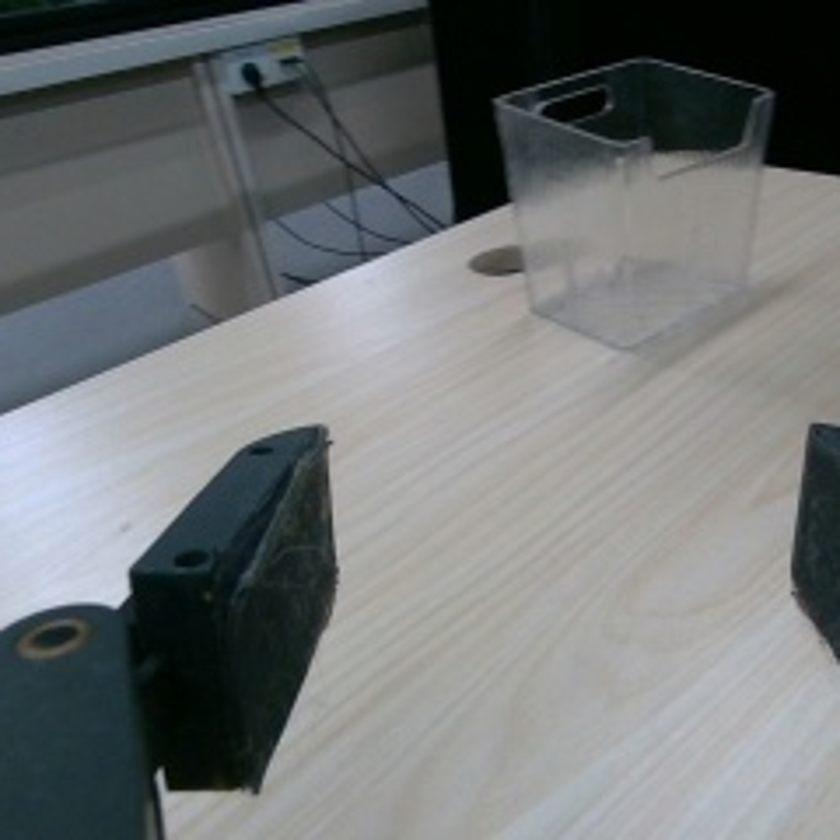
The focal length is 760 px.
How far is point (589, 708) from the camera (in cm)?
21.8
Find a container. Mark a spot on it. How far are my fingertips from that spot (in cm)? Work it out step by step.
Where the fingertips would meet: pixel (568, 470), depth: about 11.4 cm
Container: pixel (603, 236), depth: about 35.4 cm
Ahead = object depth - fingertip depth = 35.4 - 11.4 = 24.0 cm
Right of the fingertips: about 3.7 cm
Down from the fingertips: about -9.3 cm
Distance = sqrt(ahead^2 + right^2 + down^2) = sqrt(24.0^2 + 3.7^2 + (-9.3)^2) = 26.0 cm
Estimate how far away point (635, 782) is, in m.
0.199
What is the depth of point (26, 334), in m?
2.059
